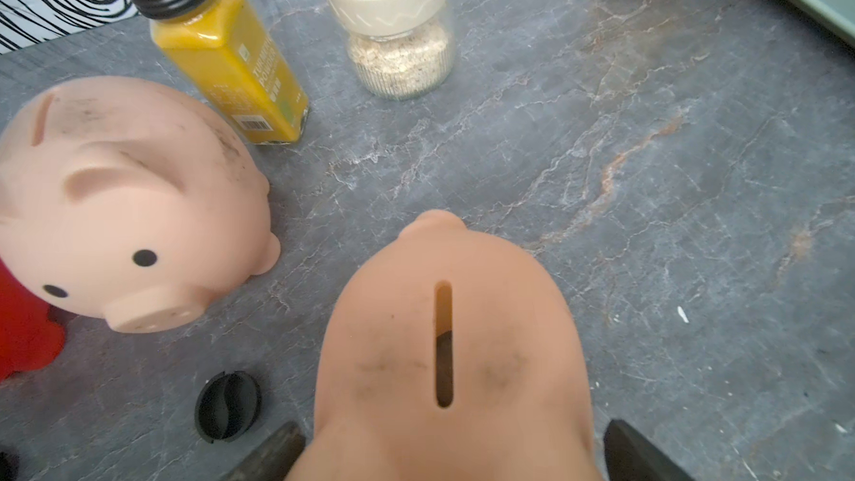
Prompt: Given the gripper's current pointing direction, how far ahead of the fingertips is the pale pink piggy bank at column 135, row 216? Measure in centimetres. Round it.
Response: 6 centimetres

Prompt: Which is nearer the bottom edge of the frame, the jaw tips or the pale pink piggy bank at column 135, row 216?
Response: The jaw tips

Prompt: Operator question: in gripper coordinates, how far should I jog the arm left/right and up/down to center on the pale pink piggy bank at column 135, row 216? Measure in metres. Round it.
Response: Left: 0.13 metres and up: 0.04 metres

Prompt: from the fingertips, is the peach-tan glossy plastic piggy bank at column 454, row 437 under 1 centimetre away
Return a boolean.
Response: False

